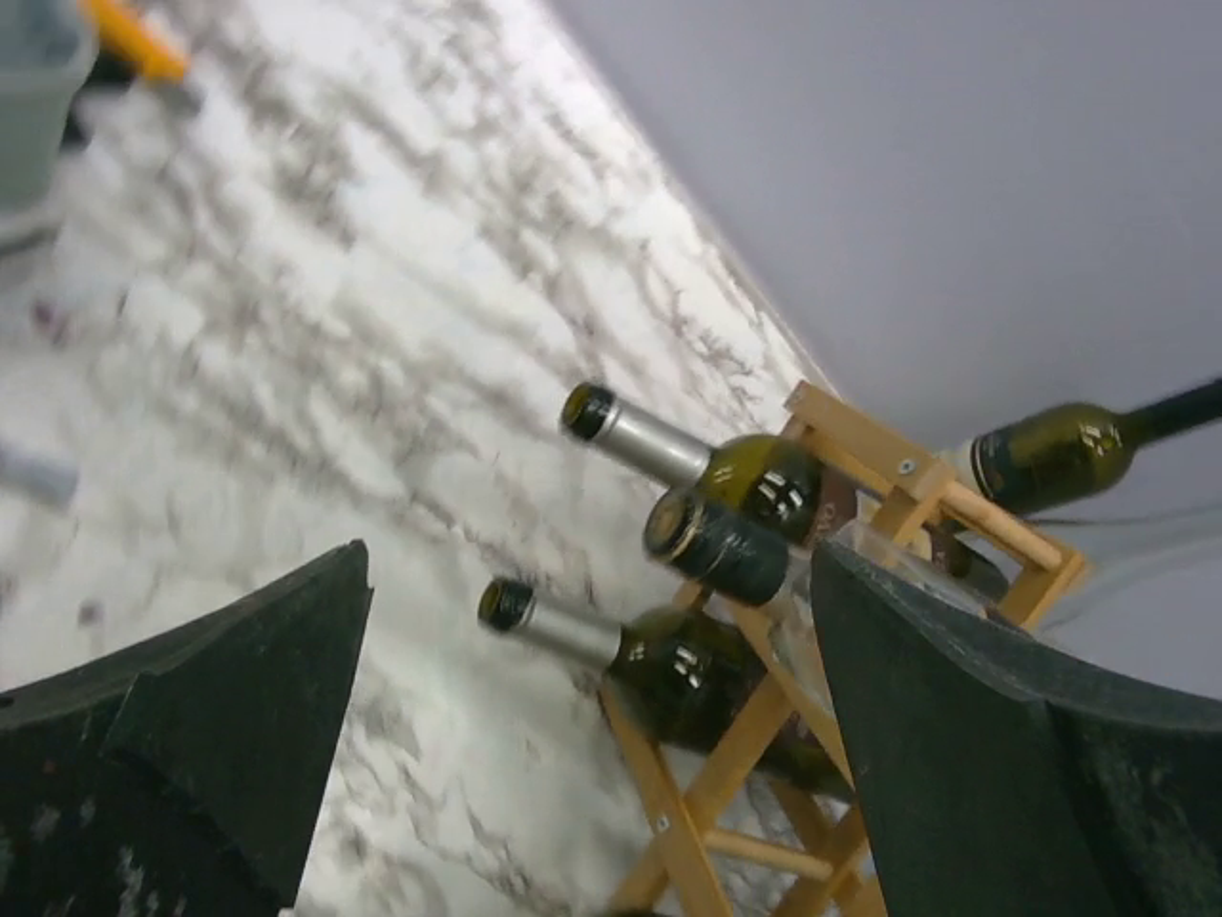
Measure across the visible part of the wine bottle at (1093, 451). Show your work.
Real size ≈ 6.6 cm
Edge pixels: (1079, 403), (1104, 489)
Apparent size = sqrt((1104 - 1079)^2 + (489 - 403)^2) = 90 px
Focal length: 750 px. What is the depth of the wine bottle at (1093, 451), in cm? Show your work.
Distance from the camera = focal length * real size / apparent size = 750 * 6.6 / 90 = 55.0 cm
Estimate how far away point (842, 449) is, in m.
0.387
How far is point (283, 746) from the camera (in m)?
0.111
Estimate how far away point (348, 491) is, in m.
0.423
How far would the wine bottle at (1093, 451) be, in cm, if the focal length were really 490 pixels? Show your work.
Distance from the camera = focal length * real size / apparent size = 490 * 6.6 / 90 = 35.9 cm
